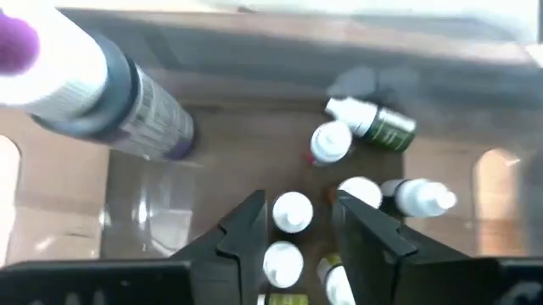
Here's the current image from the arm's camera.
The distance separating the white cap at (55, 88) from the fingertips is 0.086 m.
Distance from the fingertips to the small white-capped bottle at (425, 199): 0.059 m.
